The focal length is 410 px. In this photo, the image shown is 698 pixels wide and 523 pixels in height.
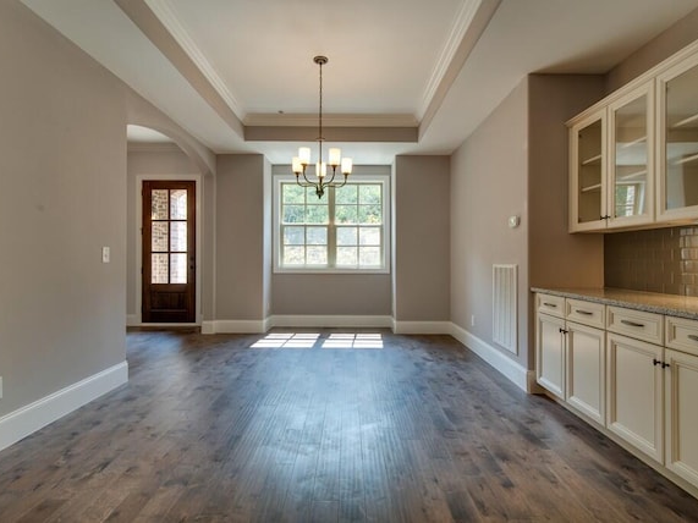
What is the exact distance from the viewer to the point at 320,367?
13.7 ft

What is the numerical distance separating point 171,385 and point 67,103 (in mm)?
2378

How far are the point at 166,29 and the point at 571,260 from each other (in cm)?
369

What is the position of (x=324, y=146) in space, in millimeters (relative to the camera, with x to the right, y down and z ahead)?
(-324, -1551, 5502)

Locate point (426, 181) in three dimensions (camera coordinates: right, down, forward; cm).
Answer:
(115, -119, 609)

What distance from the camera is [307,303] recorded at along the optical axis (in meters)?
6.65

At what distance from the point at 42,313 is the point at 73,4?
1942 millimetres

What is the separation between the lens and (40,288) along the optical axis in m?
2.72

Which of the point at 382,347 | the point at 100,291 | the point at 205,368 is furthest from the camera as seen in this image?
the point at 382,347

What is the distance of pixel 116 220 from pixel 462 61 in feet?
10.5

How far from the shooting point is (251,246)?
20.0ft

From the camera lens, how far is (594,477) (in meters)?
2.07

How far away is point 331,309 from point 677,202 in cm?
498

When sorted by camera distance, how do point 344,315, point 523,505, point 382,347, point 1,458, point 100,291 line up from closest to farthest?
point 523,505 → point 1,458 → point 100,291 → point 382,347 → point 344,315

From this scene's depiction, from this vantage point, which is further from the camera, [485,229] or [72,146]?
[485,229]

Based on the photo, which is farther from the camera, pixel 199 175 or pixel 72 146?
pixel 199 175

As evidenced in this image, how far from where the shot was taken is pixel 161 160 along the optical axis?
6.74 meters

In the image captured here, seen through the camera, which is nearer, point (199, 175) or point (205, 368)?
point (205, 368)

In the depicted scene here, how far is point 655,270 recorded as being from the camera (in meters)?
2.85

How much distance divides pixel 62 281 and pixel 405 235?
4.30 metres

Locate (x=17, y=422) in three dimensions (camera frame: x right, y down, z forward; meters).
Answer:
(-2.01, 0.98, 2.52)

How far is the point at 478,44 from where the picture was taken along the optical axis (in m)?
2.93

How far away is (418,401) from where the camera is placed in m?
3.19
